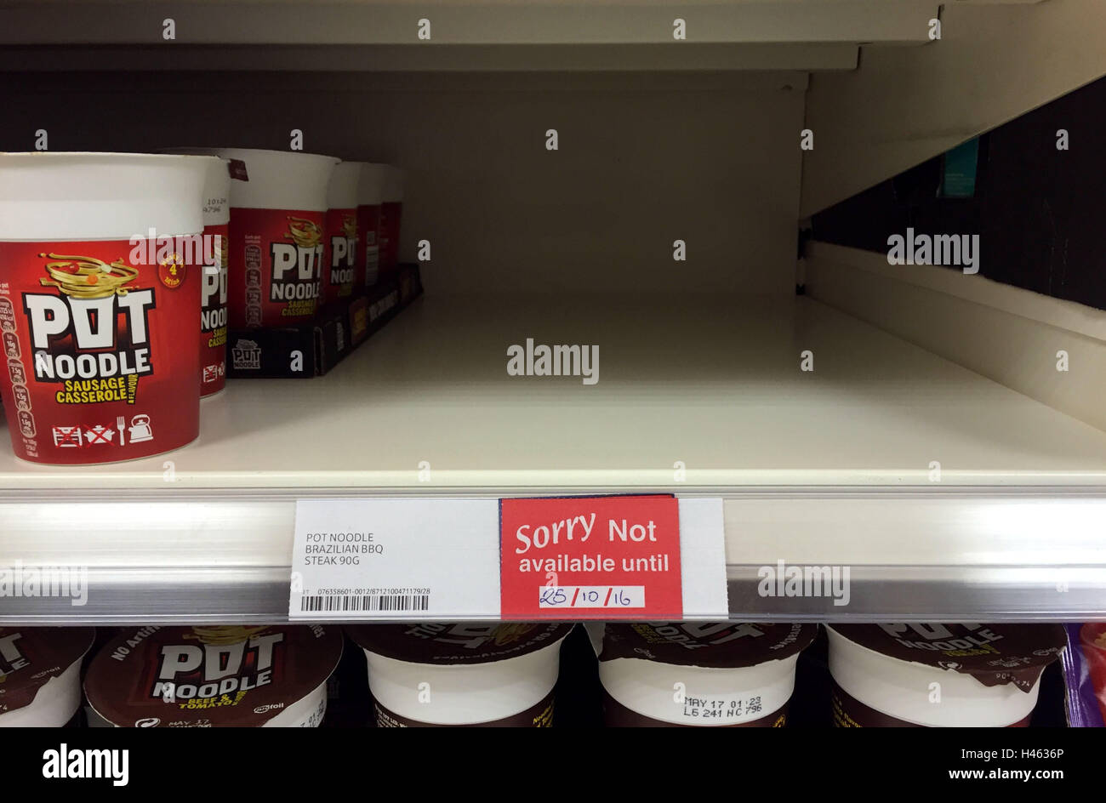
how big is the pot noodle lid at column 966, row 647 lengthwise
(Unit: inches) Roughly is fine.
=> 4
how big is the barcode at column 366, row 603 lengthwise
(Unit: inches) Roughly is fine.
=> 2
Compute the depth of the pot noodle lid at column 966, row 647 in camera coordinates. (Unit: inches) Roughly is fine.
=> 20
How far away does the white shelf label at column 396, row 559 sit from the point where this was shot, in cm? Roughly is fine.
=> 41
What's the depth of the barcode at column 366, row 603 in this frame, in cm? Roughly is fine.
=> 41
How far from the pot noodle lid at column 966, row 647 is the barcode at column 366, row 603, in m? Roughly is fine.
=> 0.27
